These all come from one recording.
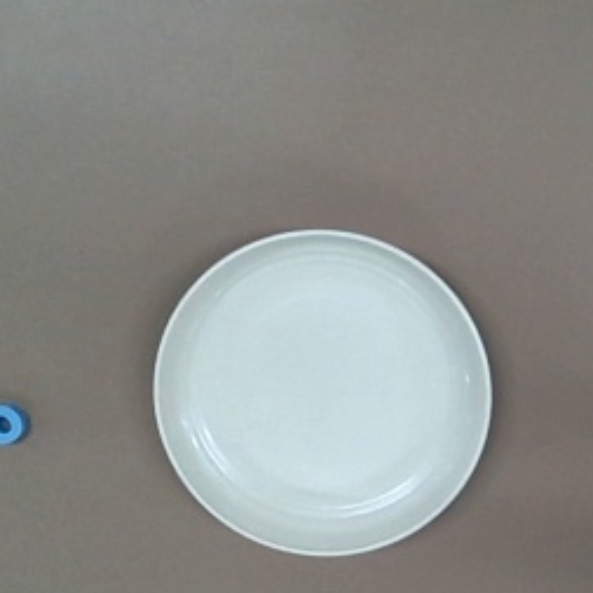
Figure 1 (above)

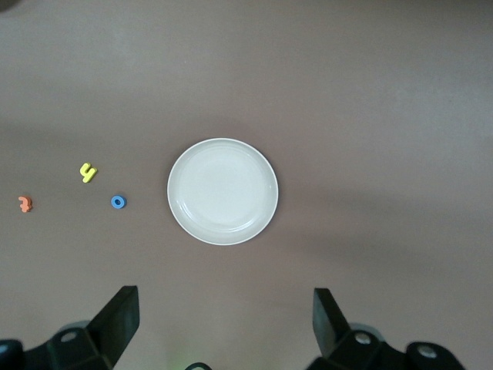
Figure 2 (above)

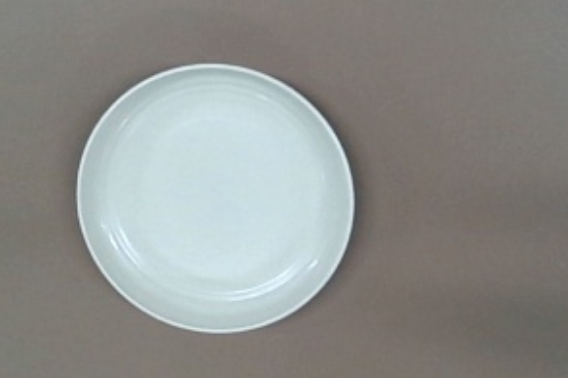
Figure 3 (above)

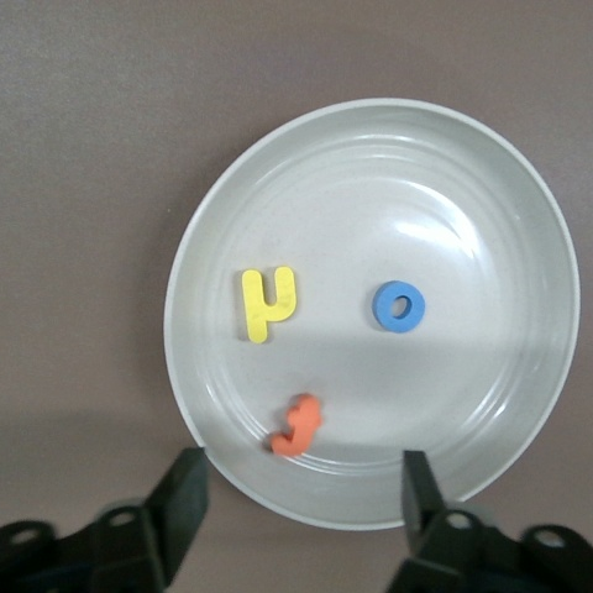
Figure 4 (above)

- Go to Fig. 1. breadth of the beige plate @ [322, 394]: 20.1 centimetres
